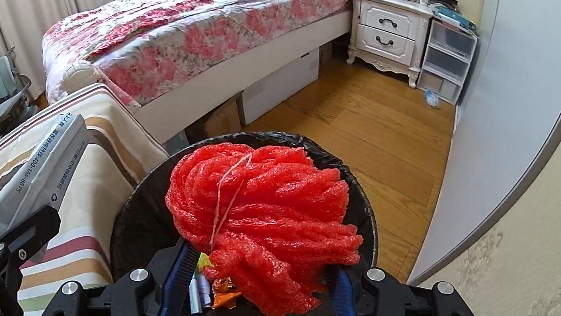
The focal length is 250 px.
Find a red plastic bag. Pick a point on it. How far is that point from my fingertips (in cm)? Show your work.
Where the fingertips would meet: pixel (261, 233), depth ~ 12.9 cm
Red plastic bag: pixel (265, 215), depth ~ 7.9 cm
Forward = object depth - fingertip depth = 7.9 - 12.9 = -5.0 cm
Right of the fingertips ~ 0.1 cm
Down from the fingertips ~ -2.0 cm
Distance = sqrt(forward**2 + right**2 + down**2) = sqrt((-5.0)**2 + 0.1**2 + (-2.0)**2) = 5.4 cm
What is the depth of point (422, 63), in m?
1.264
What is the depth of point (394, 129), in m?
1.120
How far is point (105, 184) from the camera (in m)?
0.217
